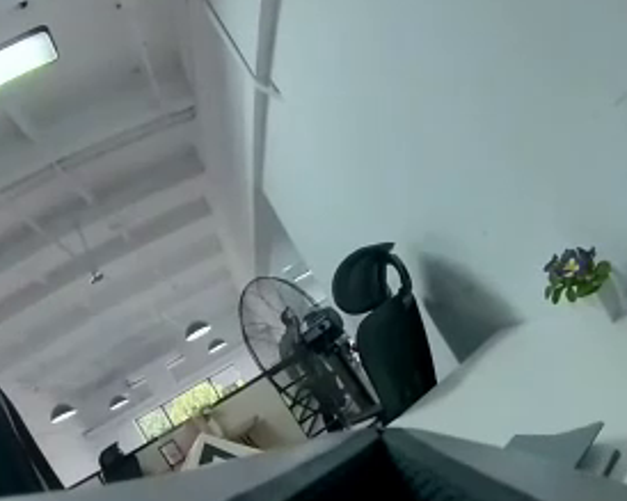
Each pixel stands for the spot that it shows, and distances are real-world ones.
> The point at [383, 440] and the point at [179, 188]: distance?
~435 cm
> closer to camera: the point at [332, 358] or the point at [454, 218]?
The point at [454, 218]
> What's the camera depth reading for the point at [298, 227]?
~209 cm
> Quick one: depth of the point at [74, 147]?
~262 cm
> Checking: how far is the point at [383, 440] from my camera right now?
~10 cm
> For the point at [179, 188] and the point at [177, 241], which is farther from the camera?
The point at [177, 241]
> Say how far the point at [74, 147] is from the point at [332, 358].
~267 cm
